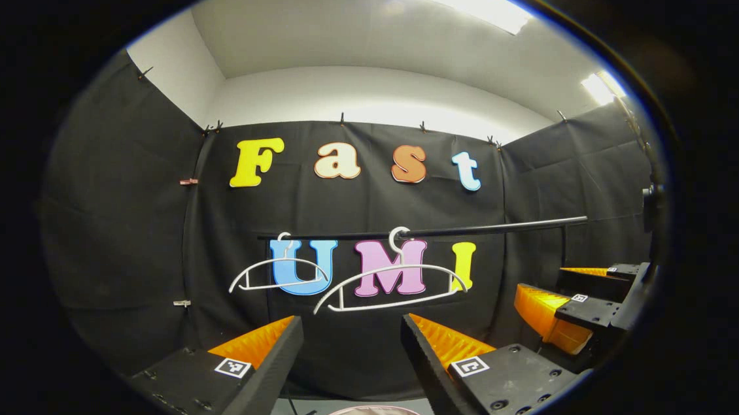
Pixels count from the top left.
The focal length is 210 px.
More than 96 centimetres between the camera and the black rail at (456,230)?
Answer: No
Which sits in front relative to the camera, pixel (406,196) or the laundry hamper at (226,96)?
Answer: Not in the image
